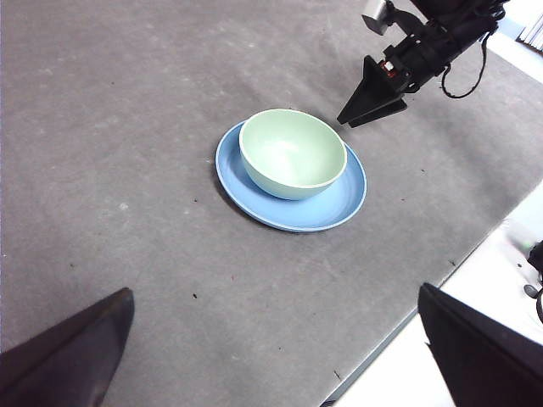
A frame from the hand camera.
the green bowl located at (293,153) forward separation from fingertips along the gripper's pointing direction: 41.6 cm
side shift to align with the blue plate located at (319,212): right: 5.1 cm
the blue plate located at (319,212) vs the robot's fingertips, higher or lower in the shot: higher
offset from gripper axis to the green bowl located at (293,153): right: 2.0 cm, down: 4.9 cm
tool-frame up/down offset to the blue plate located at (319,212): down: 10.7 cm
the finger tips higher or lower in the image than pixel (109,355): higher
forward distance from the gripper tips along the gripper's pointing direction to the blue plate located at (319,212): 34.0 cm
